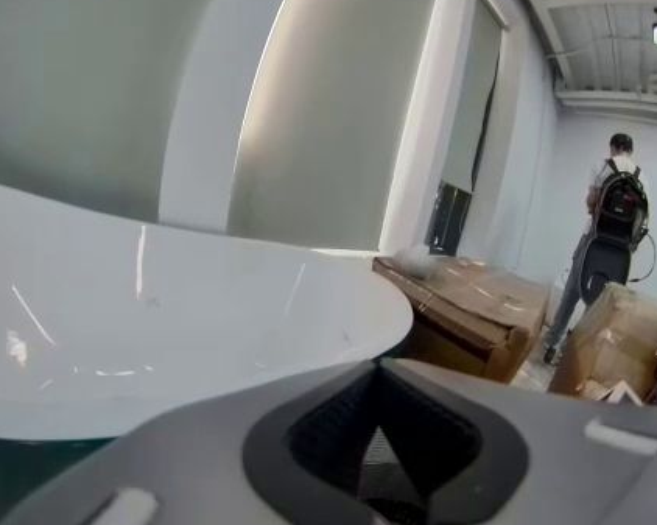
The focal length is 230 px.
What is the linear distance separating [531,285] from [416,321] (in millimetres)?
644

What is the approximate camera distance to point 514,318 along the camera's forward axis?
419 mm

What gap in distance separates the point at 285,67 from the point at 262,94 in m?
0.140

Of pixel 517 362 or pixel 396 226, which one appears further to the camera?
pixel 396 226

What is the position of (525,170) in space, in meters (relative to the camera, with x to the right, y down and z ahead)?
(1.675, -0.792, 1.492)

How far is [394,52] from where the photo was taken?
2.788ft

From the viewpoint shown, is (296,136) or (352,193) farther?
(352,193)

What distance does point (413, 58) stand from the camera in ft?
2.950

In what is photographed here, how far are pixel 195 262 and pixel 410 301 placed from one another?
55.9 centimetres

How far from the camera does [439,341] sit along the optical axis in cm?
47.8

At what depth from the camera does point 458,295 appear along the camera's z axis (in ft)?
1.767

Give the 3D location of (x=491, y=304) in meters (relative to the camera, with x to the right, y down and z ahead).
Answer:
(0.417, 0.117, 0.516)

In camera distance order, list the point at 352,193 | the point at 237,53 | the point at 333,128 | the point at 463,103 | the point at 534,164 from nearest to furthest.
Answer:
1. the point at 237,53
2. the point at 333,128
3. the point at 352,193
4. the point at 463,103
5. the point at 534,164

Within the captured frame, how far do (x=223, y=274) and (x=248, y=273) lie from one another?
0.064 metres

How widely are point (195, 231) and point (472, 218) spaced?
1.721m

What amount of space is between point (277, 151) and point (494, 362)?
928 millimetres

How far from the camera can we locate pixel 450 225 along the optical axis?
1.644 metres

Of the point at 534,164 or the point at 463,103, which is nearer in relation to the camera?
the point at 463,103

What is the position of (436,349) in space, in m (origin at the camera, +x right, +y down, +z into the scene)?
(0.242, 0.206, 0.487)

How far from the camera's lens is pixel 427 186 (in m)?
0.993

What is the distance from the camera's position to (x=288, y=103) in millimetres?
781

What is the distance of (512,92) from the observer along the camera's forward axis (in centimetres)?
114.9

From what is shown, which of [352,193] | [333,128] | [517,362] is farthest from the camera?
[352,193]
